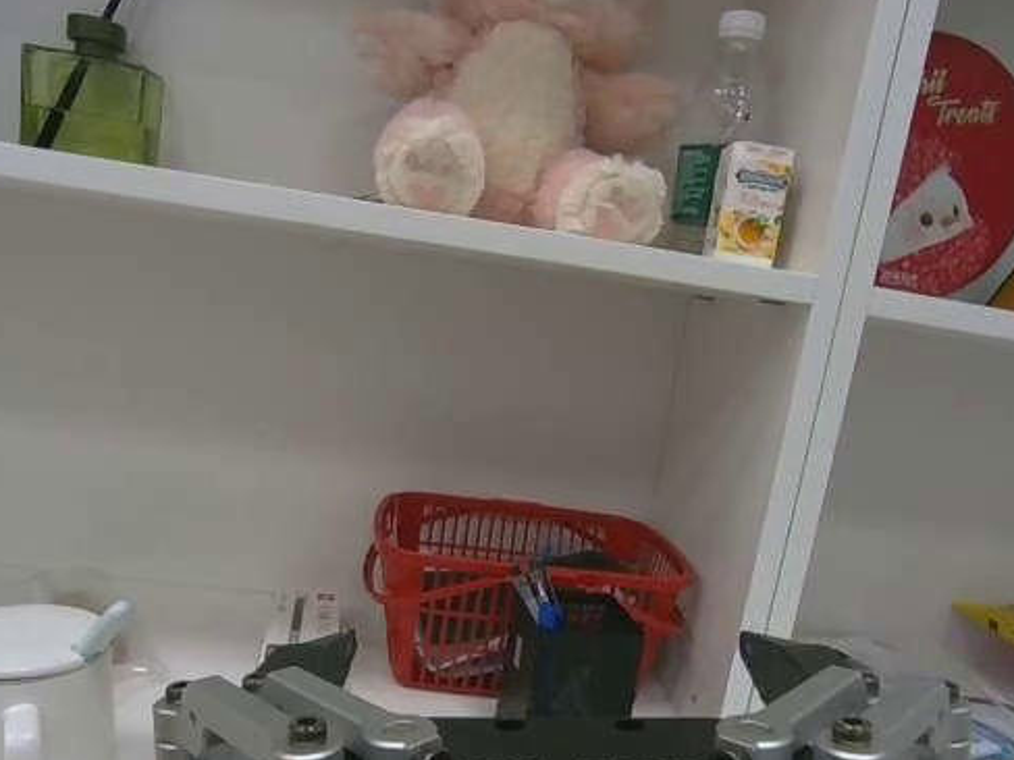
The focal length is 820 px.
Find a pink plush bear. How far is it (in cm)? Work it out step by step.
Position in the image: (522, 117)
Opposite edges: (402, 99), (676, 99)
Apparent span = 676 − 402 = 274 px
True span ≈ 20.4 cm
Depth = focal length × true span / apparent span = 820 × 20.4 / 274 = 61.1 cm
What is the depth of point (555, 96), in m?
0.584
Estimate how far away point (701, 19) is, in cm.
68.7
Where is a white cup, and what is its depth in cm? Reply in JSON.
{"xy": [13, 756], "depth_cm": 36.8}
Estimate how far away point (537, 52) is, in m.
0.582
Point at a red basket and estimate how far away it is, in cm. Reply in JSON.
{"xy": [451, 578], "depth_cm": 59.1}
